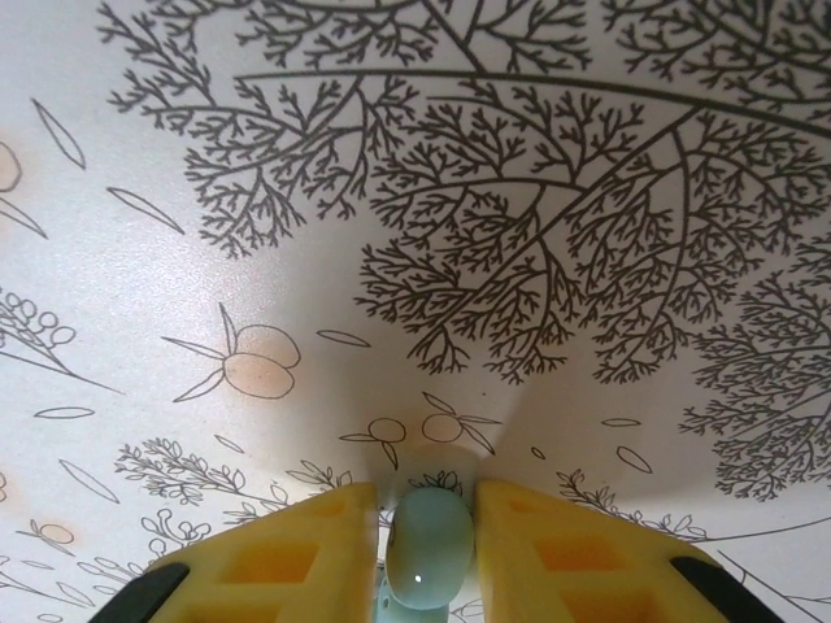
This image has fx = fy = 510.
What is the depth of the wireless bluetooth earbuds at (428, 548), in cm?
9.1
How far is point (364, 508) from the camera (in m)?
0.081
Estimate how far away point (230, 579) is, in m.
0.062
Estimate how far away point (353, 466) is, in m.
0.090
